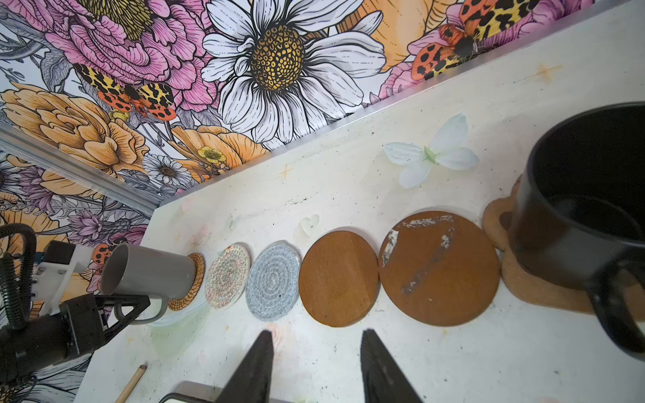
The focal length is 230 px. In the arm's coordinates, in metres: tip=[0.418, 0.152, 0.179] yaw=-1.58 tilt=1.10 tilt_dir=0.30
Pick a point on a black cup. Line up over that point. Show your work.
Black cup: at (575, 237)
Spot straight below the gripper: (405, 351)
Error right in the image: about 0.120 m
Error up in the image: about 0.046 m
Image right, in the arm's axes = (cos(yaw), sin(yaw)) = (cos(-1.58), sin(-1.58)) = (-0.009, -1.000)
Image up, in the arm's axes = (-sin(yaw), cos(yaw)) = (1.000, -0.009)
Move = error right * image right + error up * image up = 0.120 * (-0.009, -1.000) + 0.046 * (1.000, -0.009) = (0.045, -0.120) m
New position = tip + move = (0.418, 0.152) + (0.045, -0.120) = (0.463, 0.032) m
Distance to move = sqrt(0.045^2 + (-0.120)^2) = 0.128 m
Already lined up (within 0.02 m)? 0.128 >= 0.02, so no
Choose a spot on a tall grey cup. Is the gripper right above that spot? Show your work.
Tall grey cup: at (149, 269)
Spot straight below the gripper: (405, 351)
Error right in the image: about -0.363 m
Error up in the image: about 0.118 m
Image right, in the arm's axes = (cos(yaw), sin(yaw)) = (cos(-1.58), sin(-1.58)) = (-0.009, -1.000)
Image up, in the arm's axes = (-sin(yaw), cos(yaw)) = (1.000, -0.009)
Move = error right * image right + error up * image up = -0.363 * (-0.009, -1.000) + 0.118 * (1.000, -0.009) = (0.121, 0.362) m
New position = tip + move = (0.418, 0.152) + (0.121, 0.362) = (0.539, 0.514) m
Distance to move = sqrt(0.121^2 + 0.362^2) = 0.382 m
Lined up (within 0.02 m)? 0.382 >= 0.02, so no
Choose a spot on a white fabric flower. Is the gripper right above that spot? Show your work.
White fabric flower: at (432, 157)
Spot straight below the gripper: (405, 351)
Error right in the image: about 0.077 m
Error up in the image: about 0.202 m
Image right, in the arm's axes = (cos(yaw), sin(yaw)) = (cos(-1.58), sin(-1.58)) = (-0.009, -1.000)
Image up, in the arm's axes = (-sin(yaw), cos(yaw)) = (1.000, -0.009)
Move = error right * image right + error up * image up = 0.077 * (-0.009, -1.000) + 0.202 * (1.000, -0.009) = (0.201, -0.079) m
New position = tip + move = (0.418, 0.152) + (0.201, -0.079) = (0.619, 0.073) m
Distance to move = sqrt(0.201^2 + (-0.079)^2) = 0.216 m
Lined up (within 0.02 m)? 0.216 >= 0.02, so no
